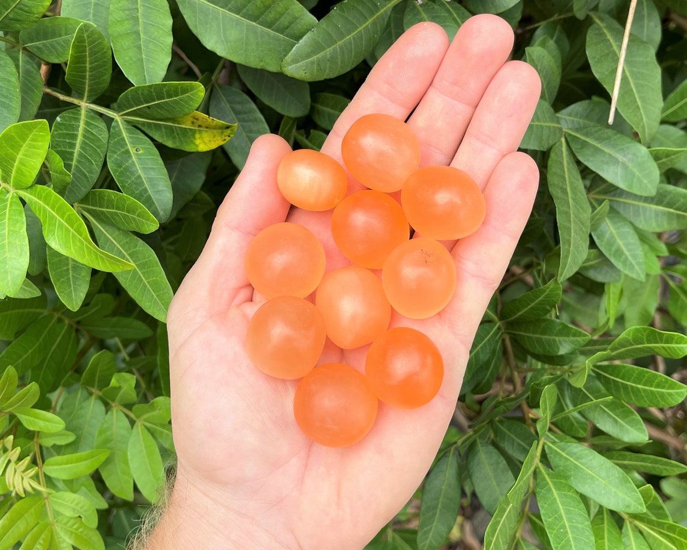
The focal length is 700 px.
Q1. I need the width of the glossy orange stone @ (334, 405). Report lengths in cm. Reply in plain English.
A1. Something like 2.7 cm.

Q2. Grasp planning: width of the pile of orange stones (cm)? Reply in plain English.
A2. Probably around 7.2 cm.

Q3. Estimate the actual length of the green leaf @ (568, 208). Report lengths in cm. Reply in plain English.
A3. 4.3 cm, roughly.

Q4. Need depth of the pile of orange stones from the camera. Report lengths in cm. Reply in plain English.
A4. 24.8 cm or so.

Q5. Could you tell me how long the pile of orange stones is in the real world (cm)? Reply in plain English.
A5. Maybe 11.5 cm.

